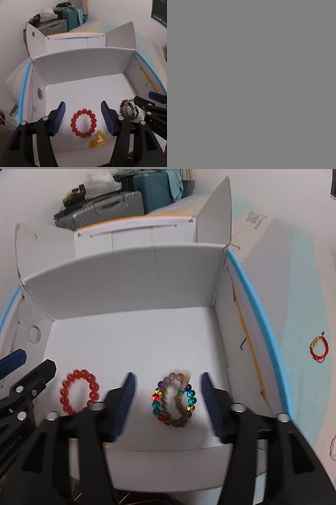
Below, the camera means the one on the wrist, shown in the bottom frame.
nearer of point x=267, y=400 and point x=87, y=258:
Point x=267, y=400.
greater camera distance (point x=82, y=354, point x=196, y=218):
Point x=196, y=218.
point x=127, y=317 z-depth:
0.264 m.
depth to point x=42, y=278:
0.180 m.
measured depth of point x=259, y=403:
0.118 m.
